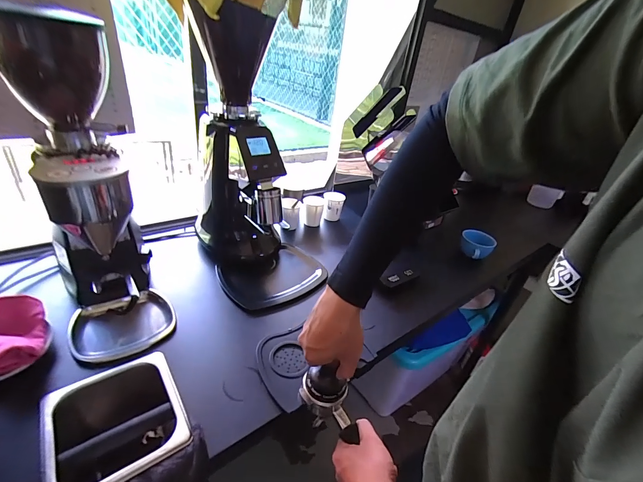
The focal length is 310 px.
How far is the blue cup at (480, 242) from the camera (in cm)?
93.6
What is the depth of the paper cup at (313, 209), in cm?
99.9
